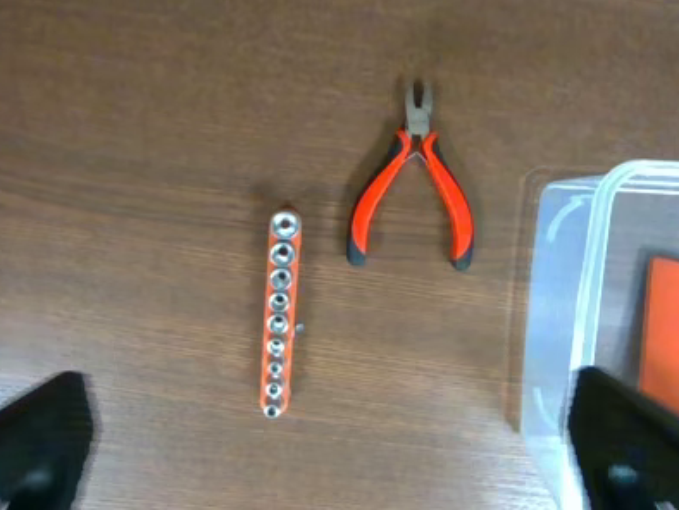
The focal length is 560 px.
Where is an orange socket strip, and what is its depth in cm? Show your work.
Position in the image: (285, 228)
Opposite edges: (274, 418), (285, 209)
Apparent size = √((285 − 274)² + (418 − 209)²) = 209 px
Physical size ≈ 12.3 cm
Depth = focal length × physical size ÷ apparent size = 560 × 12.3 ÷ 209 = 33.0 cm
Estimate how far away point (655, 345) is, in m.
0.333
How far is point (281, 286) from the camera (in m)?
0.319
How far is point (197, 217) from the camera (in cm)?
33.3
